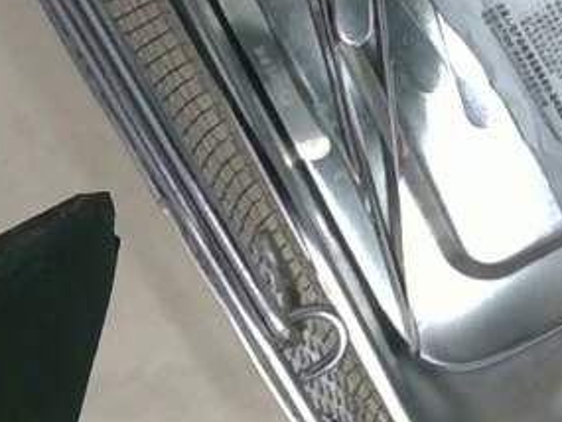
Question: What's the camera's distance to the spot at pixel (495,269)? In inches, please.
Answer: 10.3 in

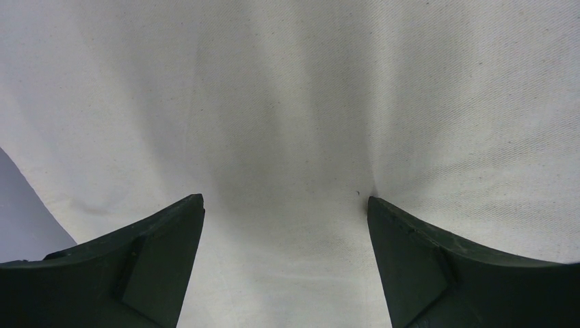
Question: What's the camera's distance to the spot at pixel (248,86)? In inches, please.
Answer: 5.4 in

